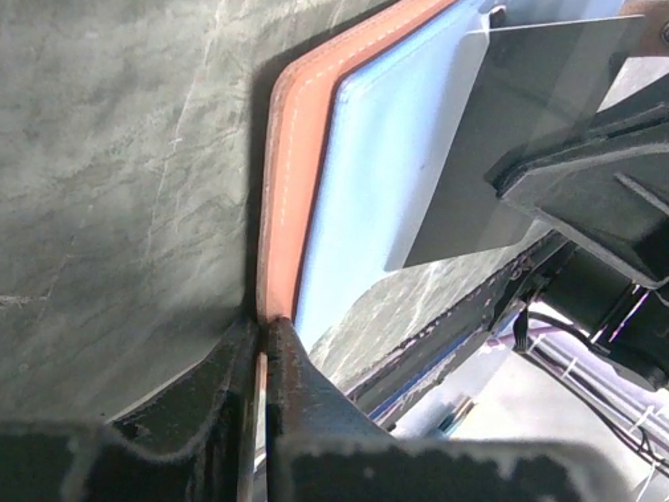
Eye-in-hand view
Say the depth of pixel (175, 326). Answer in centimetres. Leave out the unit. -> 12.4
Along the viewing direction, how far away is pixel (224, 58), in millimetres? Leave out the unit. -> 89
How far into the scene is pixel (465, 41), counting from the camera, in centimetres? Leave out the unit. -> 13.5
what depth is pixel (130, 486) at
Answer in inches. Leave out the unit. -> 1.6
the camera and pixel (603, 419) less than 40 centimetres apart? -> no
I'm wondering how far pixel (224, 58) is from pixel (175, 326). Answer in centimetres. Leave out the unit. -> 6.1
